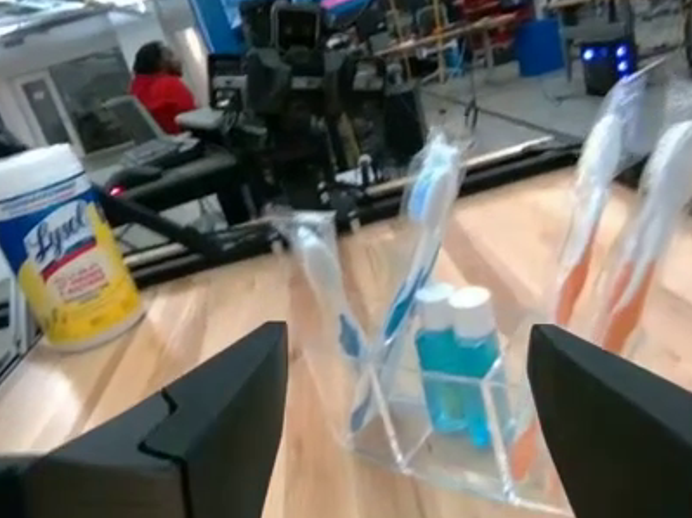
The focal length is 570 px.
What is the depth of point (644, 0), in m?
5.226
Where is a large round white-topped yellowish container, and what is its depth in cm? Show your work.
Location: (33, 189)
Endpoints: (15, 156), (107, 338)
Size in pixels = √((107 − 15)² + (338 − 156)²) = 204 px
Actual size ≈ 21.0 cm
Distance = focal length × actual size ÷ size in pixels = 570 × 21.0 ÷ 204 = 58.7 cm
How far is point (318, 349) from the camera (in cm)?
49.0
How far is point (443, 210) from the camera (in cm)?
29.3
